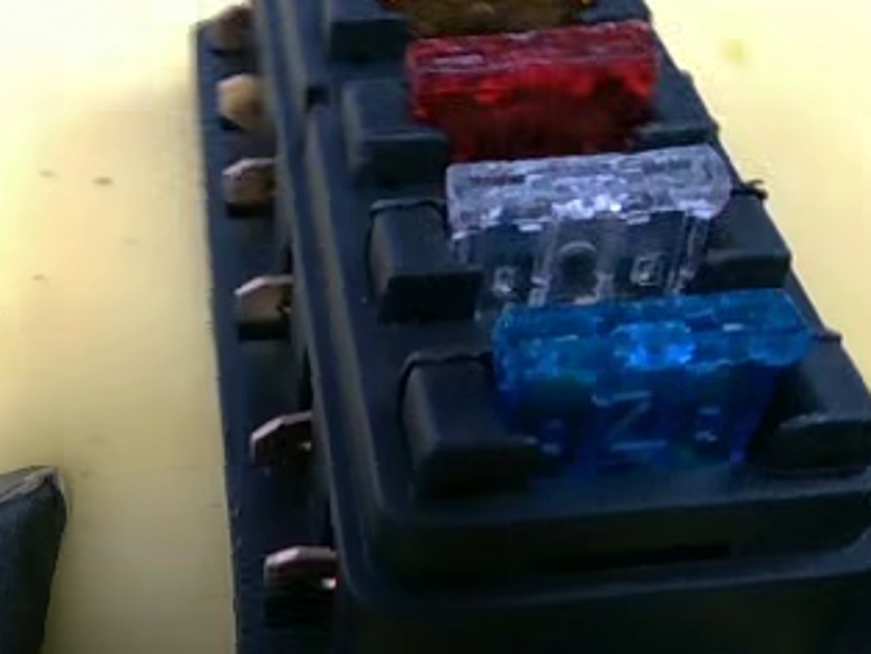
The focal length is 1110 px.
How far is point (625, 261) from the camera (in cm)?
8.4
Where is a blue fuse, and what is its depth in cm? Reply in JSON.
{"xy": [658, 381], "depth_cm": 7.2}
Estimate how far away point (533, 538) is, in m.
0.074
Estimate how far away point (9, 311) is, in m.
0.120
